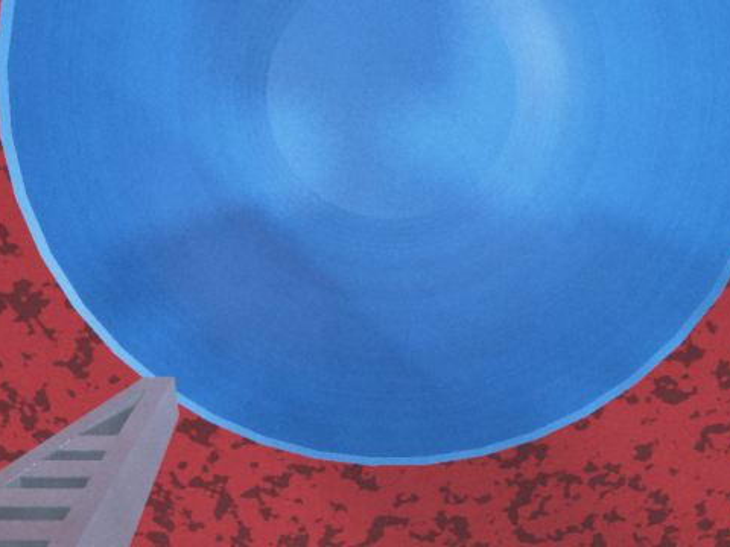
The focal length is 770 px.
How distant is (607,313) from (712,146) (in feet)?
0.189

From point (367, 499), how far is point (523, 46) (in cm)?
19.4

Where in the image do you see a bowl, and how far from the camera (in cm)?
(393, 199), 26.2 cm

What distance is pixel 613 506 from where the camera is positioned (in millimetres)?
321

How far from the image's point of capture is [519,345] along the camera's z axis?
24.7cm

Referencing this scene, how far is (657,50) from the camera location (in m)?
0.213

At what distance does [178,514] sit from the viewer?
1.087ft

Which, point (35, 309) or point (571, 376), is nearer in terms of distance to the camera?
point (571, 376)

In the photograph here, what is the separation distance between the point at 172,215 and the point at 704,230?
0.522 ft

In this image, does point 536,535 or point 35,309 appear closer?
point 35,309

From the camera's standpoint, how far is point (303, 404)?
0.799 ft

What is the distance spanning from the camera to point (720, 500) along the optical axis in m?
0.317

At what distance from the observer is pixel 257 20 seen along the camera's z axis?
237mm

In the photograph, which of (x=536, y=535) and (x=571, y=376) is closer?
(x=571, y=376)

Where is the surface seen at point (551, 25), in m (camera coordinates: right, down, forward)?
(0.057, -0.076, 0.232)

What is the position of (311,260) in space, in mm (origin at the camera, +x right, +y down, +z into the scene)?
(-19, -4, 265)

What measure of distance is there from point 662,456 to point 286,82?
0.209 metres

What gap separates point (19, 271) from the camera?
284mm
